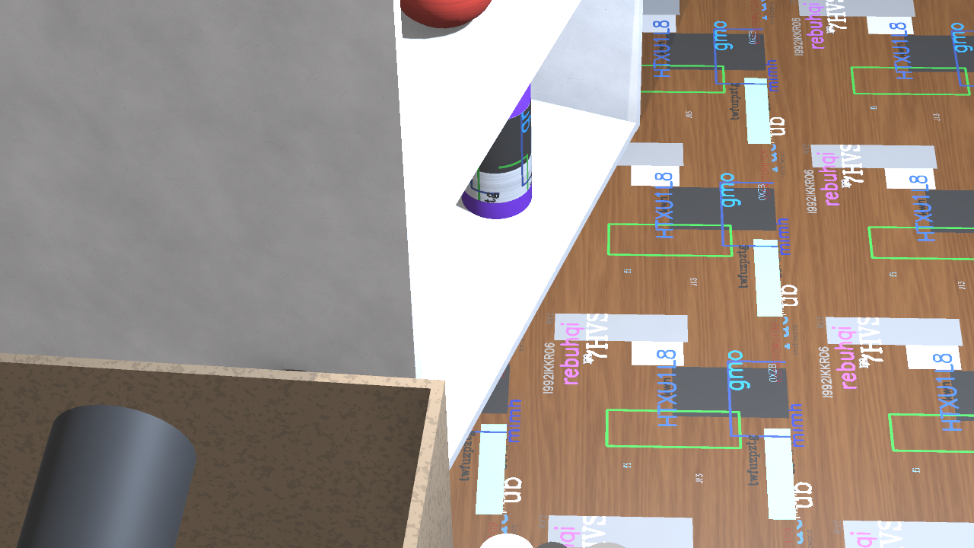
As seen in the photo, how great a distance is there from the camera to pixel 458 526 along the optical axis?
4.879ft

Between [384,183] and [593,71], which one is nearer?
[384,183]

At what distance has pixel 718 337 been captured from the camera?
1.604 meters

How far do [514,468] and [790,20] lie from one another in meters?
0.510

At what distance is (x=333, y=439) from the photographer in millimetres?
1299

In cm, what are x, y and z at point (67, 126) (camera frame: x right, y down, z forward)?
(-23.9, -8.4, 138.2)

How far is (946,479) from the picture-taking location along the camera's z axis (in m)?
1.507

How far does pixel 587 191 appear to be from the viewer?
5.588 ft

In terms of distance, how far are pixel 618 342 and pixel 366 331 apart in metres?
0.256

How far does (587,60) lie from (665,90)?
0.287 ft

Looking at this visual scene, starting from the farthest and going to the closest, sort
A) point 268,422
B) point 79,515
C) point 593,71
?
point 593,71, point 268,422, point 79,515

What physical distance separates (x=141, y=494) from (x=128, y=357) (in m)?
0.298

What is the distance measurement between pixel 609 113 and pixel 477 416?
31.0 cm

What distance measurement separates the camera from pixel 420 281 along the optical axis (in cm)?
163.8

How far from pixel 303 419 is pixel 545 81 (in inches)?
21.26

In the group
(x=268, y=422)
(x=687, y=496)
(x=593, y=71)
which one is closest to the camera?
(x=268, y=422)

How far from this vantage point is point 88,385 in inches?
50.81

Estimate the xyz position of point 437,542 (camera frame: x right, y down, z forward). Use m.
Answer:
(-0.026, 0.142, 1.279)

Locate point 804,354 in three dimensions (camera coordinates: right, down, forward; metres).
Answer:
(0.209, 0.053, 1.590)

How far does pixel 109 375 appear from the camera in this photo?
1284 millimetres

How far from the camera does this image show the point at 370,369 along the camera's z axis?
142.0 centimetres

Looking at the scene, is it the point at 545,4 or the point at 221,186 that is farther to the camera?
the point at 545,4
